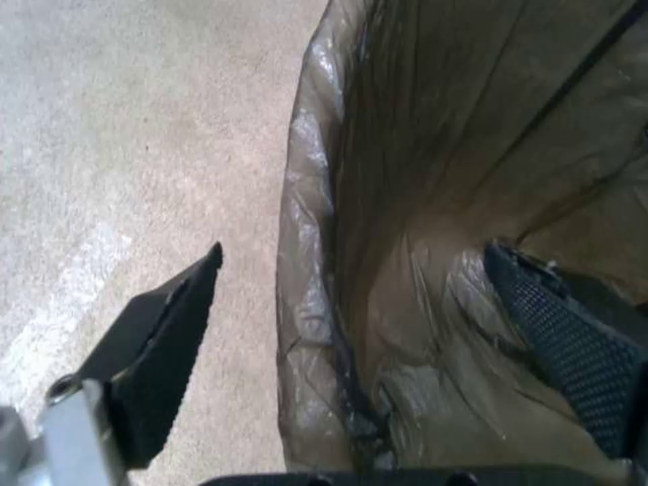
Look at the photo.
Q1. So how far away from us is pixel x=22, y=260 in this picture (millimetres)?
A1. 332mm, roughly.

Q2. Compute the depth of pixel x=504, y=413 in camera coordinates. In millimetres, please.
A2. About 283mm.

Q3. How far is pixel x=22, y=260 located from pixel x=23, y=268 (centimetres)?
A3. They're about 0.7cm apart.

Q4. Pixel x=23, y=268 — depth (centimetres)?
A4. About 33.0cm.

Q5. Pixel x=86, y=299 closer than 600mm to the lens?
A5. Yes.

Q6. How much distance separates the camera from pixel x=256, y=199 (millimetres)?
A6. It's 359mm away.

